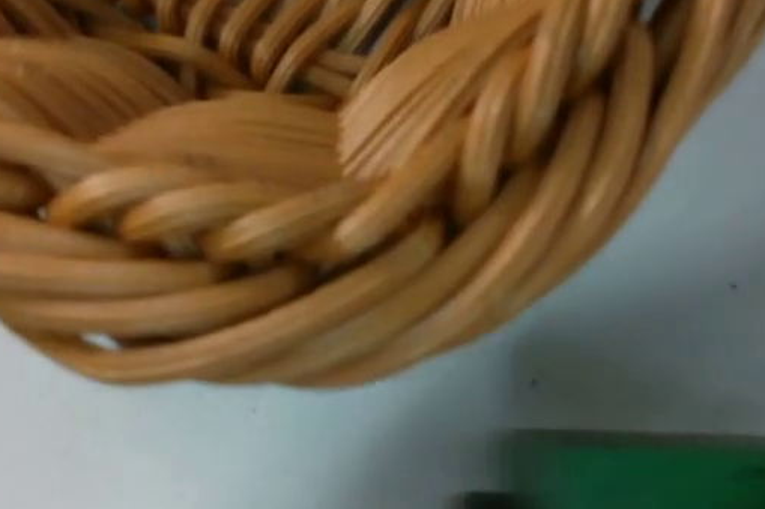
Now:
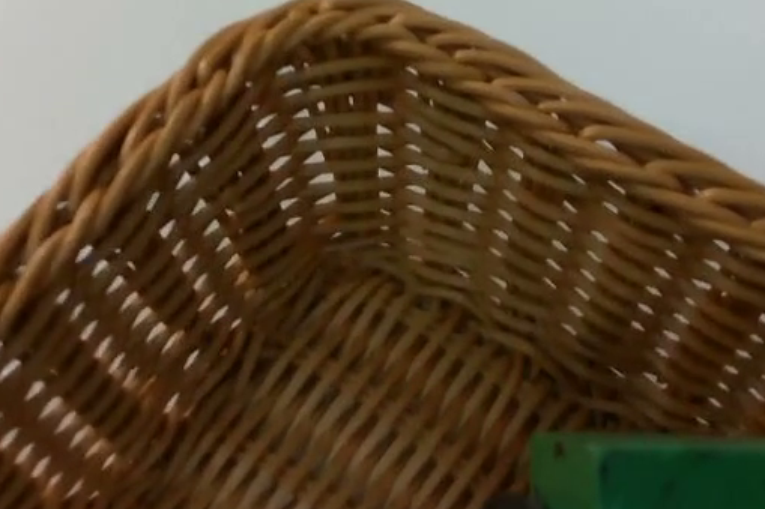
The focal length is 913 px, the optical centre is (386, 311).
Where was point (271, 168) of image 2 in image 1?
out of view
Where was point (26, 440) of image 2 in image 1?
out of view
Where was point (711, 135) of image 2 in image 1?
out of view
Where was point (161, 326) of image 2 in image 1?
out of view
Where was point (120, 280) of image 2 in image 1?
out of view
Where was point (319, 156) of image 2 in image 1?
out of view
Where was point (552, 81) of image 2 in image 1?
out of view
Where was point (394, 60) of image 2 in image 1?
out of view
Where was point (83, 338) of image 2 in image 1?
out of view
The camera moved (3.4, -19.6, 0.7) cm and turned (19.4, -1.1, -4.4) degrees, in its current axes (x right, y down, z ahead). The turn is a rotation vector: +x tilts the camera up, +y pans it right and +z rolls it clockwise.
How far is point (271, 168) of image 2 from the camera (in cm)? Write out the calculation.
Match in image 1: out of view, so can't triangulate
Depth by eye ≈ 20.5 cm
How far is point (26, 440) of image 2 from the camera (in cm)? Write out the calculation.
Match in image 1: out of view, so can't triangulate
Depth by eye ≈ 18.0 cm
